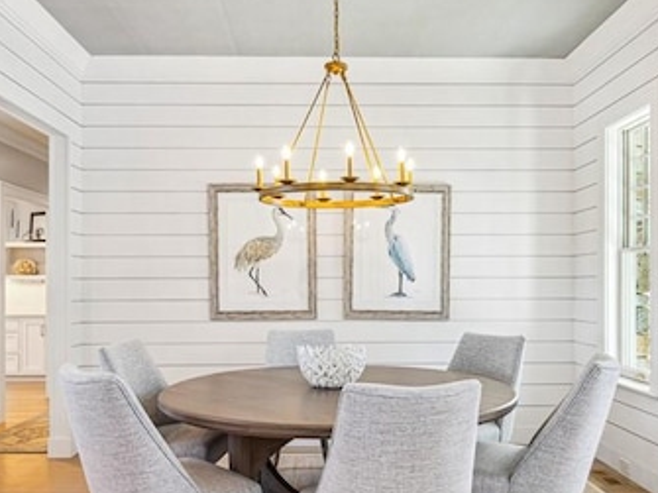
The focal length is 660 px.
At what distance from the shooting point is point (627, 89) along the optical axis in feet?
12.8

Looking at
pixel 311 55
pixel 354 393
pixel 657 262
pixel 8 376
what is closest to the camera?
pixel 354 393

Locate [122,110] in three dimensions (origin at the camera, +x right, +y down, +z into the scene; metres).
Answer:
(-1.45, -0.95, 4.68)

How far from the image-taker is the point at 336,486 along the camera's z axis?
197 centimetres

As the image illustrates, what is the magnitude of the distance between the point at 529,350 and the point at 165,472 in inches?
125

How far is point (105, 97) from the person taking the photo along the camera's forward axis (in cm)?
468

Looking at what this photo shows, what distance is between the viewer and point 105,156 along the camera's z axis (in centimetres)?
467

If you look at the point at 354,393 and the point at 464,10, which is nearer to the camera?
the point at 354,393

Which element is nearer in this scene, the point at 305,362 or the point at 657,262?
the point at 305,362

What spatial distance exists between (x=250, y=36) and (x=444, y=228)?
72.7 inches

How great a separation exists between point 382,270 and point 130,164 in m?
1.93

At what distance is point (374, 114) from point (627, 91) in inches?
65.2

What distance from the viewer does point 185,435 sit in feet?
10.3

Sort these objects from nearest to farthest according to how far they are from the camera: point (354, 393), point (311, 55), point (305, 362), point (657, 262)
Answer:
1. point (354, 393)
2. point (305, 362)
3. point (657, 262)
4. point (311, 55)

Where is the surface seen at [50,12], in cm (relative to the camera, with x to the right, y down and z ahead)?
(-164, -138, 394)

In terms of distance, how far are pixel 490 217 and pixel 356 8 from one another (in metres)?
1.76

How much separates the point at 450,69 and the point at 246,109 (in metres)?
1.48

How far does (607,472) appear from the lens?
13.0 ft

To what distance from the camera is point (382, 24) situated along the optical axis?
405 cm

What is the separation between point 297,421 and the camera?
225cm

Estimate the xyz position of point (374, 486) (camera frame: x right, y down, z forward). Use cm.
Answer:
(13, 71, 192)

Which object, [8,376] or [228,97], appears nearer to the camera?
[228,97]

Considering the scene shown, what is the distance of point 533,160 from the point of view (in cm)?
472
